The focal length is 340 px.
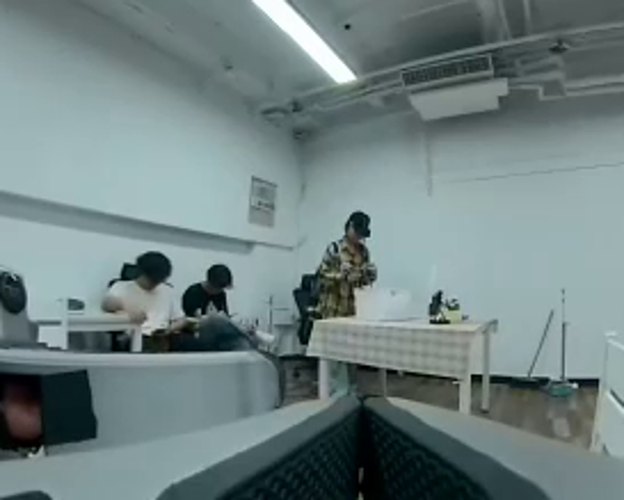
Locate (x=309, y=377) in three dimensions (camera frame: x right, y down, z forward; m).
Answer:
(-0.049, 1.390, 3.713)

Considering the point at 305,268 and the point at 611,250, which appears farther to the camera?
the point at 305,268

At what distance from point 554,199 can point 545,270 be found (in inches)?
29.40

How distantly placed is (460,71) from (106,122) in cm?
318.4

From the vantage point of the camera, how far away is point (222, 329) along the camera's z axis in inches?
114.12

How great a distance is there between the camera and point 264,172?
4.214 metres

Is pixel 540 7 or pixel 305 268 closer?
pixel 540 7

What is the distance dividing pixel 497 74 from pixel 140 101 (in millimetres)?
3420

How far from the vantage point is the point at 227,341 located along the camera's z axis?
291.9 centimetres

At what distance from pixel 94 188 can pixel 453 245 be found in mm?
3476

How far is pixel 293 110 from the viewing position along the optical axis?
3.677 metres

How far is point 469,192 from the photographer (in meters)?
3.498

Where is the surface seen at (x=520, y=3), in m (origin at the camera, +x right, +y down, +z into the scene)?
(1.897, -2.365, 2.440)

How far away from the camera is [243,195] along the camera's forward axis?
13.003 feet

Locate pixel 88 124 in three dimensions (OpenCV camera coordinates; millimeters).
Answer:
(-1861, -979, 2574)

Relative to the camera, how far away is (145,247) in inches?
122.86

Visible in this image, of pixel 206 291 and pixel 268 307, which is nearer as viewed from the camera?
pixel 206 291

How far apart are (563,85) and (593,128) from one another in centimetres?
67.5

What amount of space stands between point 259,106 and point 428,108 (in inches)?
78.91

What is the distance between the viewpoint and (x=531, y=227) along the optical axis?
10.172 feet

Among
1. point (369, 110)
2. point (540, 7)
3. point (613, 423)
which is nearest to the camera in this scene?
point (613, 423)

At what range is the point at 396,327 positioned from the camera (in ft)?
6.482

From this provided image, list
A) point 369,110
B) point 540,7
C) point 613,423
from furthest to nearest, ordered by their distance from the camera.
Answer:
point 369,110
point 540,7
point 613,423
